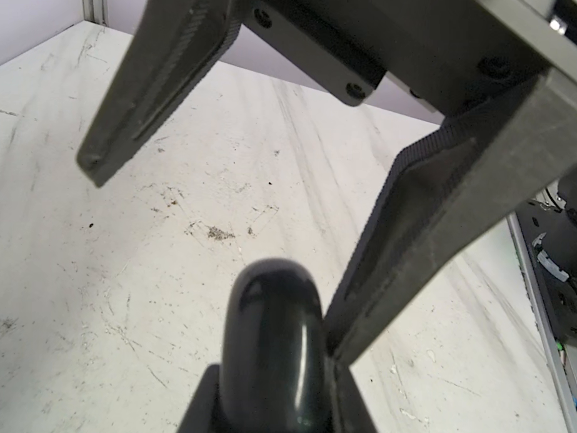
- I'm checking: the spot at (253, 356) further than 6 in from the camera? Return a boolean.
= False
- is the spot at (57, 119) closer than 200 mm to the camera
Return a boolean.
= False
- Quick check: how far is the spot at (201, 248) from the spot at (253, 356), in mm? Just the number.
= 348
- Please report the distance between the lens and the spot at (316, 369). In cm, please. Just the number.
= 8.5
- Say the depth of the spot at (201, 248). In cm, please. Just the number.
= 42.3
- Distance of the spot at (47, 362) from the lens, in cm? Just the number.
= 32.6
